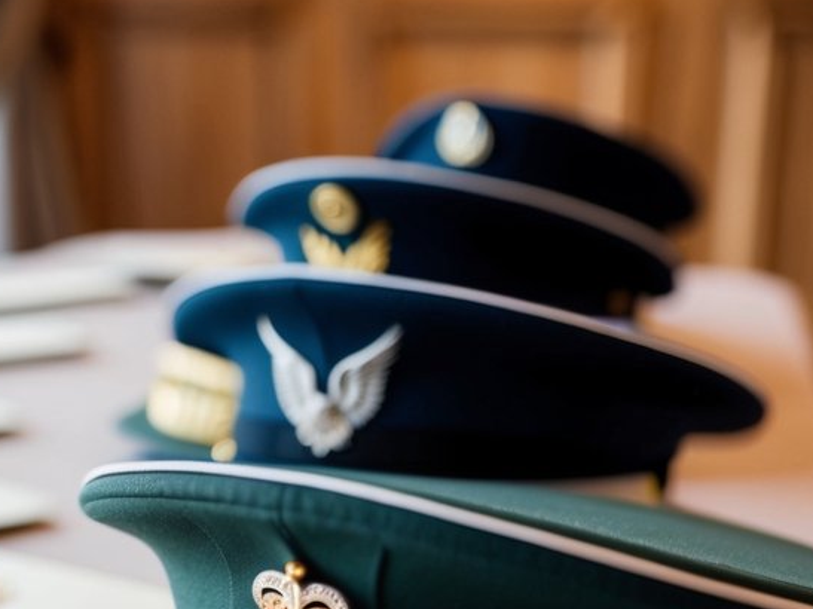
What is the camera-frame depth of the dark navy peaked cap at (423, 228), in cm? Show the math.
Edges: (233, 191), (674, 270)
Real size parallel to the image plane: about 31.2 cm
Size in pixels = sqrt((674 - 233)^2 + (270 - 191)^2) = 448 px
Focal length: about 1500 px
Distance = focal length * real size / size in pixels = 1500 * 31.2 / 448 = 104.5 cm
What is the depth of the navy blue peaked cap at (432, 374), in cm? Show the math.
Edges: (175, 340), (741, 381)
Real size parallel to the image plane: about 31.3 cm
Size in pixels = sqrt((741 - 175)^2 + (381 - 340)^2) = 567 px
Distance = focal length * real size / size in pixels = 1500 * 31.3 / 567 = 82.8 cm
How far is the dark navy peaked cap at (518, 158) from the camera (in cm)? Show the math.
Edges: (396, 123), (700, 207)
Real size parallel to the image plane: about 29.8 cm
Size in pixels = sqrt((700 - 396)^2 + (207 - 123)^2) = 315 px
Distance = focal length * real size / size in pixels = 1500 * 29.8 / 315 = 141.9 cm
